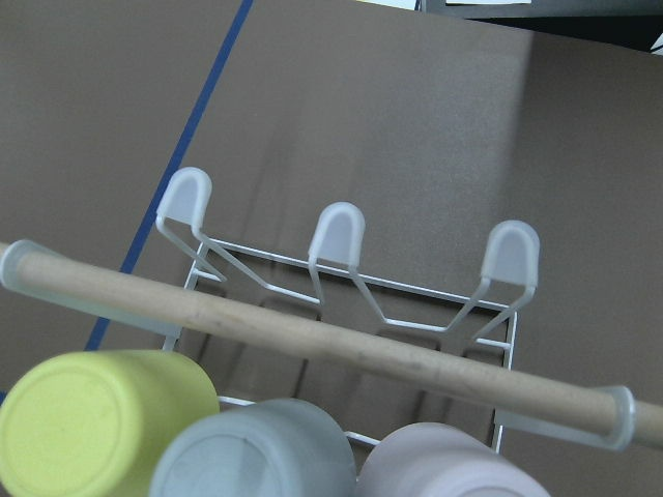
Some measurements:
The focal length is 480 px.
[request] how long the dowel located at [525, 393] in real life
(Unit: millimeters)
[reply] 213 millimeters
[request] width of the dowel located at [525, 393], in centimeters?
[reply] 1.2 centimeters
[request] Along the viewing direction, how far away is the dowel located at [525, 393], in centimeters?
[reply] 15.2 centimeters
